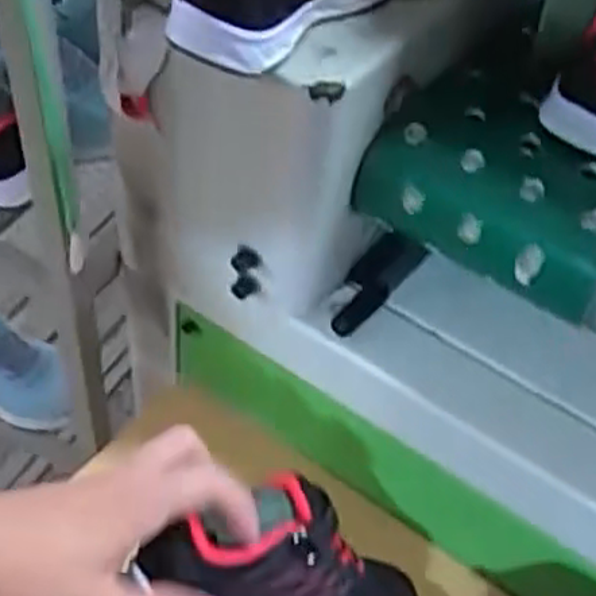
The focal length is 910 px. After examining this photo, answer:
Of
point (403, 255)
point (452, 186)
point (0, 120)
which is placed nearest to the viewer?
point (452, 186)

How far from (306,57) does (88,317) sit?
319mm

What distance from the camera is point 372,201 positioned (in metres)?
0.507

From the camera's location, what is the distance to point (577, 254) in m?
0.464

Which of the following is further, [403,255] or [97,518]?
[403,255]

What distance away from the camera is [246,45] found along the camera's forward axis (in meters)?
0.414

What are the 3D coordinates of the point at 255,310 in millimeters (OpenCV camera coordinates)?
(-26, 8, 563)

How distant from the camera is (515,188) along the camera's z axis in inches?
18.48

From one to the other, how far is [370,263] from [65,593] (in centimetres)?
25.8

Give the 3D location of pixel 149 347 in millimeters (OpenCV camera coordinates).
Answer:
(-111, 37, 680)

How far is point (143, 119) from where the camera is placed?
0.505 meters

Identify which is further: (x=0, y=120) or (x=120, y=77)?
(x=0, y=120)

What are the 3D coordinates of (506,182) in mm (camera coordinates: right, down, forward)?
(108, -60, 473)

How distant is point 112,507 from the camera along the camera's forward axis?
1.400 ft

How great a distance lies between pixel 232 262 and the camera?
530 millimetres

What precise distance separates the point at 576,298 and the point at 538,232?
0.040m

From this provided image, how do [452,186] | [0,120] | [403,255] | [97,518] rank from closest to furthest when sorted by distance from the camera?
[97,518], [452,186], [403,255], [0,120]

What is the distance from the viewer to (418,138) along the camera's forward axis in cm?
48.9

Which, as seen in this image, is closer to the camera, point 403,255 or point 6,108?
point 403,255

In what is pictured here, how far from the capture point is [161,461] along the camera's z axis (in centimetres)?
44.5

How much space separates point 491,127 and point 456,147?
0.029 metres

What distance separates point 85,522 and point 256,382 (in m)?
0.216

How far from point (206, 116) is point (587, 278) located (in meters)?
0.211
